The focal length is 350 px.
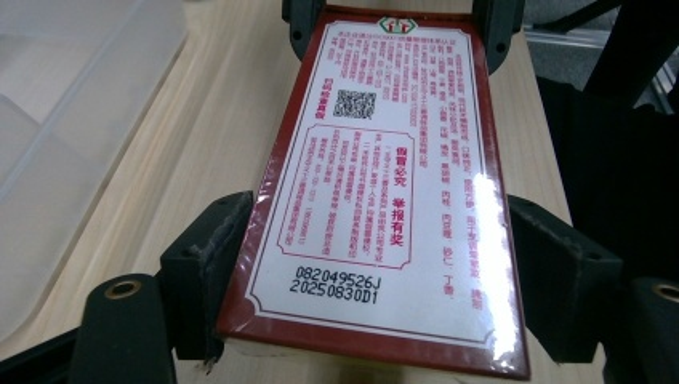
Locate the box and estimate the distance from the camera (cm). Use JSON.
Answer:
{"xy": [377, 183], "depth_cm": 8.2}

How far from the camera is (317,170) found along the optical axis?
83mm

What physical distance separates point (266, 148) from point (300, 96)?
10.2 centimetres

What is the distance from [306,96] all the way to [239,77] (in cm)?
14.5

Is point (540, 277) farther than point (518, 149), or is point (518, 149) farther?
point (518, 149)

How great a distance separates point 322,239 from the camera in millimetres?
75

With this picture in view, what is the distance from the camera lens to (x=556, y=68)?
123.3 centimetres

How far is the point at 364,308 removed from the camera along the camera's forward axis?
0.067m

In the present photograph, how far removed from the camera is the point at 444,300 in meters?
0.068

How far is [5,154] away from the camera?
5.73 inches

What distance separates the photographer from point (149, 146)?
0.192 m

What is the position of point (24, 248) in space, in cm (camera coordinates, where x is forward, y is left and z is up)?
(13.5, 12.3, -2.2)

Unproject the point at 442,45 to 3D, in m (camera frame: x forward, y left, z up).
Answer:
(0.108, -0.032, 0.046)

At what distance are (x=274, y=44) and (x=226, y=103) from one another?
6.1 centimetres

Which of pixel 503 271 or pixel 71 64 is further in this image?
pixel 71 64

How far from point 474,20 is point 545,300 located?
0.090m

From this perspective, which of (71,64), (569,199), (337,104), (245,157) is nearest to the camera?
(337,104)

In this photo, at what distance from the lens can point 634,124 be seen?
30.5 centimetres
